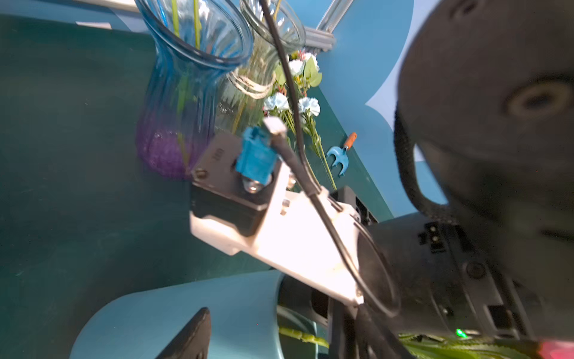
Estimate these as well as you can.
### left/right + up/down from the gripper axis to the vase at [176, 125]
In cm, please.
13 to the left, 5 up

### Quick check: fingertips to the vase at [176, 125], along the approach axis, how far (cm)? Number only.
19

